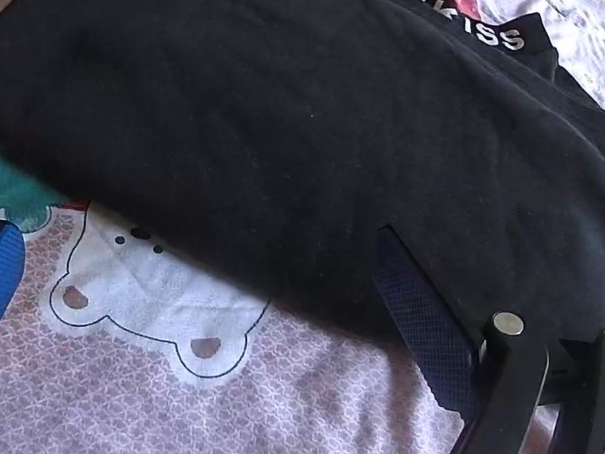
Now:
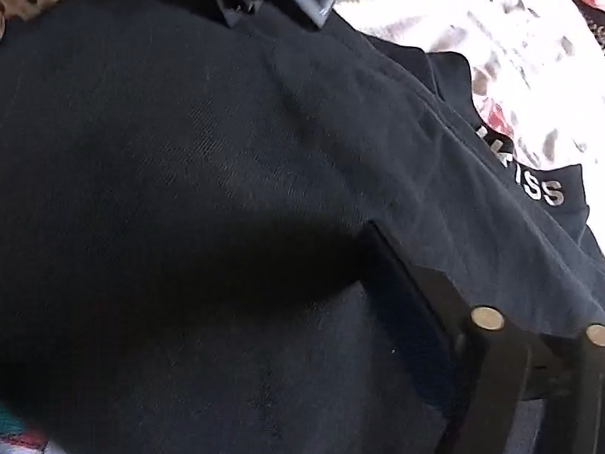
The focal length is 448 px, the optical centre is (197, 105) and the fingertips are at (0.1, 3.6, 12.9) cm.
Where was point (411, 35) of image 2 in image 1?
out of view
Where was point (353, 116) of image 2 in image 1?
out of view
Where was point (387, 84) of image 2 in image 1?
out of view
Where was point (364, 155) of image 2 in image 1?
[285, 14]
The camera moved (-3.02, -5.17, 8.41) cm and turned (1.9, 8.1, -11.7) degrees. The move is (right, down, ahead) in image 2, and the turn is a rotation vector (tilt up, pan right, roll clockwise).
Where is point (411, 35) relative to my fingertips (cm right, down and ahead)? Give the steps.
Same point in image 1: out of view, so can't triangulate
Estimated depth ≈ 27.1 cm
Right of the camera ≈ 14.2 cm
Down from the camera ≈ -4.6 cm
From the fingertips = (right, down, depth) - fingertips = (14.2, -4.6, 27.1) - (0.1, 3.6, 12.9) = (14.1, -8.2, 14.2) cm
Would the fingertips close on that exact spot? no
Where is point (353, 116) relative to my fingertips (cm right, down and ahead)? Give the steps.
Same point in image 1: out of view, so can't triangulate
Estimated depth ≈ 14.3 cm
Right of the camera ≈ 5.2 cm
Down from the camera ≈ 0.4 cm
From the fingertips = (right, down, depth) - fingertips = (5.2, 0.4, 14.3) - (0.1, 3.6, 12.9) = (5.1, -3.2, 1.4) cm
Would the fingertips close on that exact spot? no
